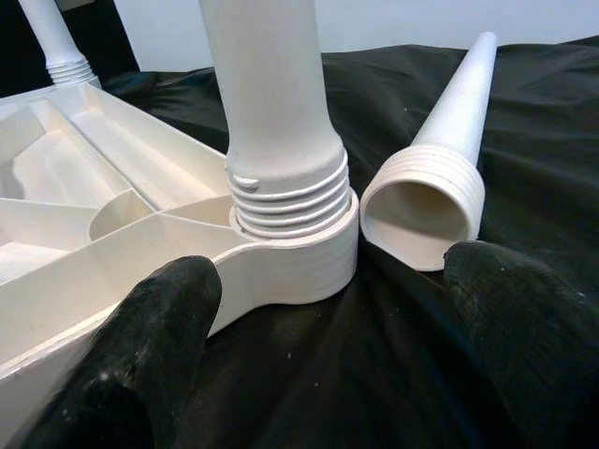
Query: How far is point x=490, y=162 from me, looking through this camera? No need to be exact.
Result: Approximately 10 in.
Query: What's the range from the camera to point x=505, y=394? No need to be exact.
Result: 3 in from the camera.
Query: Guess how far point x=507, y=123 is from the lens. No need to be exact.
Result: Close to 12 in.
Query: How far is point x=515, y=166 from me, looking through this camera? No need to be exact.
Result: About 10 in from the camera.
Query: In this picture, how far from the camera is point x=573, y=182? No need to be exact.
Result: 9 in.
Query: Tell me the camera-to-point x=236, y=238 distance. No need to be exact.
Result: Estimated at 6 in.
